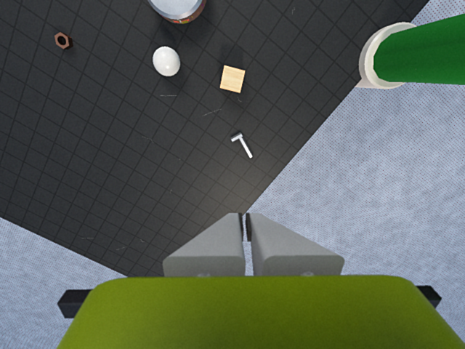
How far the fingers are from the hex key?
(a) 13.4 centimetres
(b) 28.5 centimetres
(c) 6.3 centimetres
(d) 2.9 centimetres
(b)
how far r the fingers from the ball
(a) 19.9 centimetres
(b) 28.8 centimetres
(b)
Guess how far the block is from the lens.
(a) 15.4 centimetres
(b) 7.1 centimetres
(c) 33.4 centimetres
(c)
